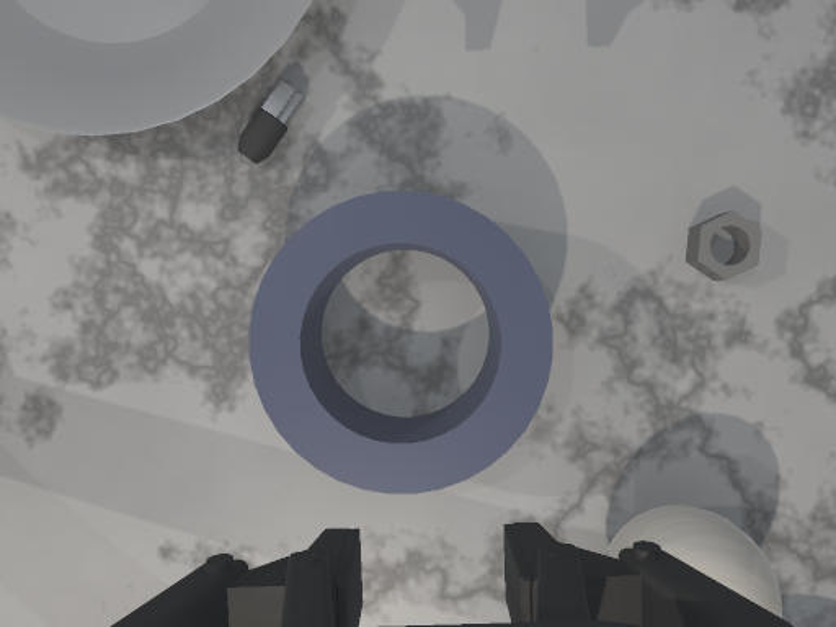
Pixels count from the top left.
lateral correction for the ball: 4.0 in right
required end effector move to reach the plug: 2.6 in left, then 4.8 in up, then 5.8 in forward
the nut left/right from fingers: 5.4 in right
